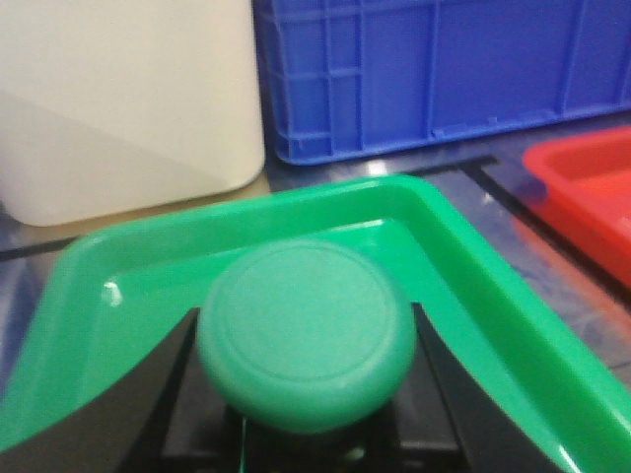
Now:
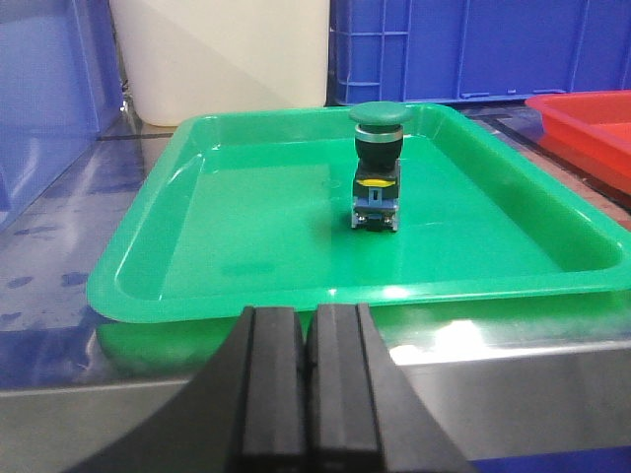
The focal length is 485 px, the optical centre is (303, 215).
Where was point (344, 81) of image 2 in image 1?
[285, 133]
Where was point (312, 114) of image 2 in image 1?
[240, 213]
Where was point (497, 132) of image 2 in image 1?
[486, 198]
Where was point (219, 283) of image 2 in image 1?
out of view
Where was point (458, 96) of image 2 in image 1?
[430, 134]
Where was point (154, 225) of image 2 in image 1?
out of view
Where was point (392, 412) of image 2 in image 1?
out of view
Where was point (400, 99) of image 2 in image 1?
[358, 147]
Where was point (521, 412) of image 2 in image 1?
out of view
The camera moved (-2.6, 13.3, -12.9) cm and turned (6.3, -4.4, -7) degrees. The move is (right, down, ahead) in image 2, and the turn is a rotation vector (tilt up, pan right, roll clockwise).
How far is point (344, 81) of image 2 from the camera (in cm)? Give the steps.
In image 1: (285, 133)
Lens distortion: small
Corrected for the turn = (285, 133) rotated by (-6.3, 4.4, 7) degrees = (329, 188)
Parallax in y = 188 - 81 = 107 px
Pixels from centre = 188 - 215 = -27 px
Depth = (focal length * move down - pixels from centre * move ahead) / parallax = (485 * 13.3 - (-27) * (-12.9)) / 107 = (6450.5 - 348.3) / 107 = 6102.2 / 107 = 57.0 cm
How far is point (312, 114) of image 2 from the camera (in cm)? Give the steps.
In image 1: (240, 213)
Lens distortion: small
Corrected for the turn = (240, 213) rotated by (-6.3, 4.4, 7) degrees = (275, 261)
Parallax in y = 261 - 114 = 147 px
Pixels from centre = 261 - 215 = 46 px
Depth = (focal length * move down - pixels from centre * move ahead) / parallax = (485 * 13.3 - 46 * (-12.9)) / 147 = (6450.5 - (-593.4)) / 147 = 7043.9 / 147 = 47.9 cm
